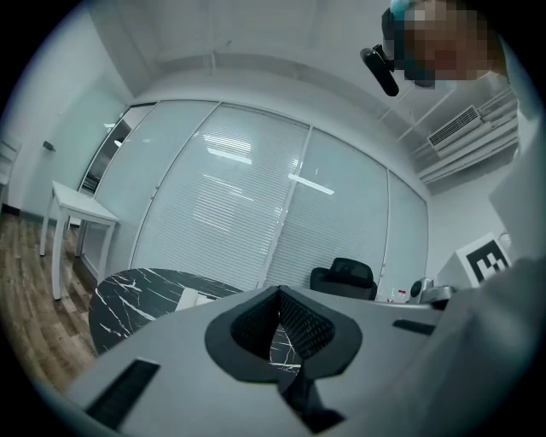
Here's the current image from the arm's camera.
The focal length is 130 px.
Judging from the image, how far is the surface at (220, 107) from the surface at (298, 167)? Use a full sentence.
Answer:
The distance from the surface at (220, 107) to the surface at (298, 167) is 1.137 m.
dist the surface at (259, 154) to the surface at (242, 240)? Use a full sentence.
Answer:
The real-world distance between the surface at (259, 154) and the surface at (242, 240) is approximately 0.728 m.
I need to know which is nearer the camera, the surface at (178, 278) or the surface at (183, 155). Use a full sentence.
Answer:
Of the surface at (178, 278) and the surface at (183, 155), the camera is closer to the surface at (178, 278).
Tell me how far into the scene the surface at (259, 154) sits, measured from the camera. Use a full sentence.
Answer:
From the lens, the surface at (259, 154) is about 1.024 m away.
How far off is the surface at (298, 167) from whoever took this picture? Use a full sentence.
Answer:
The distance between the lens and the surface at (298, 167) is 1.037 m.
